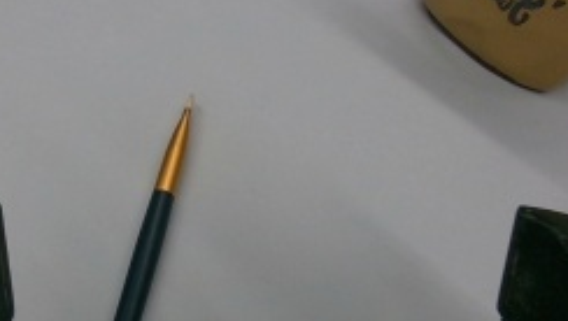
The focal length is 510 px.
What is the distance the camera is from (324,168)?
186 millimetres

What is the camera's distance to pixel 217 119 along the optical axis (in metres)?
0.19

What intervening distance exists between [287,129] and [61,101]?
86 mm

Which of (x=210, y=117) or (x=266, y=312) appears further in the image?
(x=210, y=117)

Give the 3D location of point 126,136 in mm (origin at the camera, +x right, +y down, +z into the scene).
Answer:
(-57, -9, 179)

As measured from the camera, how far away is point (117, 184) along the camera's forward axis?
166mm

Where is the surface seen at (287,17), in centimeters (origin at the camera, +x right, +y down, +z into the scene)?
(0.1, -6.3, 23.0)

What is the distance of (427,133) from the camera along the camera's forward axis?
20.4cm

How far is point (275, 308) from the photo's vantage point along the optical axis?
15.3 cm

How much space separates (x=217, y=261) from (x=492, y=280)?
0.292 feet

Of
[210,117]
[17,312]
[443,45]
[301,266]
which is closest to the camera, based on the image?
[17,312]

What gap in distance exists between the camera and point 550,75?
0.22 m

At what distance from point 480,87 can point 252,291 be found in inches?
5.25

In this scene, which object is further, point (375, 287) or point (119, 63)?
point (119, 63)

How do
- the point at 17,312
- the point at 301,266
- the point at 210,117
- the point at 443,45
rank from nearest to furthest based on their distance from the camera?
1. the point at 17,312
2. the point at 301,266
3. the point at 210,117
4. the point at 443,45

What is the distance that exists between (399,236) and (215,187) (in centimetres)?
6.4

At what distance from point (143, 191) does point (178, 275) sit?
0.03m

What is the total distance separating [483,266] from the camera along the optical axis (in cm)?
17.5

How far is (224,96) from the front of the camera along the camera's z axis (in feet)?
0.65

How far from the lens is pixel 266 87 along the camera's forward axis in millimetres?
204

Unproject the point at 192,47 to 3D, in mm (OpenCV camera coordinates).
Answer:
(-39, -47, 210)
